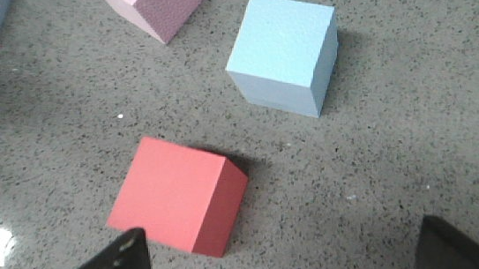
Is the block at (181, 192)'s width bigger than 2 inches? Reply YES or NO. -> YES
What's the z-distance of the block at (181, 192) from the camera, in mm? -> 271 millimeters
